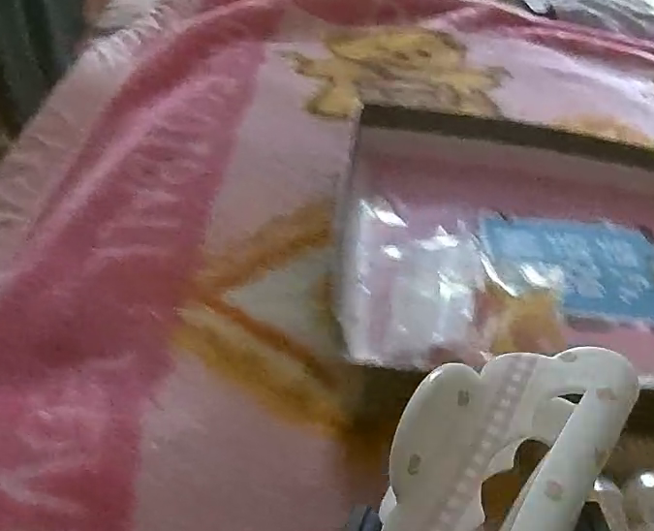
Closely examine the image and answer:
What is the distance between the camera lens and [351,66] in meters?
0.520

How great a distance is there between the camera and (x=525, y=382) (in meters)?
0.111

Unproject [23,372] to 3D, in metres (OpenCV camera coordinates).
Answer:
(-0.148, 0.042, 0.258)

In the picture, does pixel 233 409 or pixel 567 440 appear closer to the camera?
pixel 567 440

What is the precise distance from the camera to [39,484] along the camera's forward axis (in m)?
0.211

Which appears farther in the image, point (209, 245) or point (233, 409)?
point (209, 245)

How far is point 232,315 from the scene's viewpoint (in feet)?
0.939

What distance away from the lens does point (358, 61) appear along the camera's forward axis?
52.9cm

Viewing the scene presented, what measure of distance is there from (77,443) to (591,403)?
0.671 feet

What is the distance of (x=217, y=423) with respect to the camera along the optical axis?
238 mm

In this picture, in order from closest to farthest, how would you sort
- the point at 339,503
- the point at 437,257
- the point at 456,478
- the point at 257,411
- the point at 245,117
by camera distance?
the point at 456,478
the point at 339,503
the point at 257,411
the point at 437,257
the point at 245,117

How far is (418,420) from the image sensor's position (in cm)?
10.2

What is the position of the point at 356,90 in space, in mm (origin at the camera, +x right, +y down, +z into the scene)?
(19, -145, 481)

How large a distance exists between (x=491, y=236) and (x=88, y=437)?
0.240m

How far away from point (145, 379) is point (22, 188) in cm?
17.9

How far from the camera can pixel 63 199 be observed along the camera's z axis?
0.357 m

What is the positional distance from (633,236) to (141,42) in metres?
0.439
